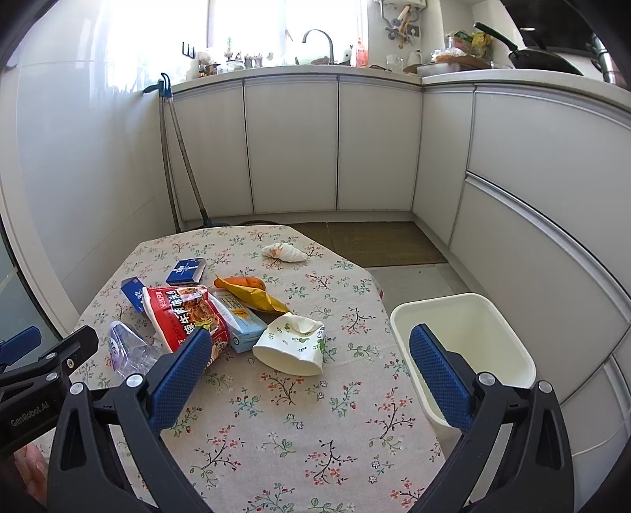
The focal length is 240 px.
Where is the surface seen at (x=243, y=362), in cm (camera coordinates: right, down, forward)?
(-9.0, 13.7, 30.1)

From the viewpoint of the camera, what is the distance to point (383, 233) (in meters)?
1.144

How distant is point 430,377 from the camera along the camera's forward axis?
0.269 ft

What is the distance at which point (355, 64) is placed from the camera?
1188mm

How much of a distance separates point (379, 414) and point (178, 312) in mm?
263

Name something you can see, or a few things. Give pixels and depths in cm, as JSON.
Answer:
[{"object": "bin", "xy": [506, 330], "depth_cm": 31.0}, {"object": "tabletop", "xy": [300, 426], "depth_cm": 22.7}]

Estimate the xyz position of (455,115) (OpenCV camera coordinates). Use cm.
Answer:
(53.6, -53.7, 66.2)

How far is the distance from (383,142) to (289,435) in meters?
1.117

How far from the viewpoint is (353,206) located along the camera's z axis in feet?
3.820

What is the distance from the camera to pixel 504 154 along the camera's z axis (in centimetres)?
47.8

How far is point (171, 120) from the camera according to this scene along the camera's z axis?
2.761 ft

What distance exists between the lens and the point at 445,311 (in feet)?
1.287

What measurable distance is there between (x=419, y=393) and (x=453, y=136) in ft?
2.907

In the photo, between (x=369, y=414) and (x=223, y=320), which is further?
(x=223, y=320)

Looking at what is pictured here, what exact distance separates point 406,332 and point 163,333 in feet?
1.212

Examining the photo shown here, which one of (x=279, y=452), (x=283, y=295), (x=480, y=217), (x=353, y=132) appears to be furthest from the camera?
(x=353, y=132)

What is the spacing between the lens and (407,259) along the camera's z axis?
958 mm

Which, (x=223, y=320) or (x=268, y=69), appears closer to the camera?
(x=223, y=320)
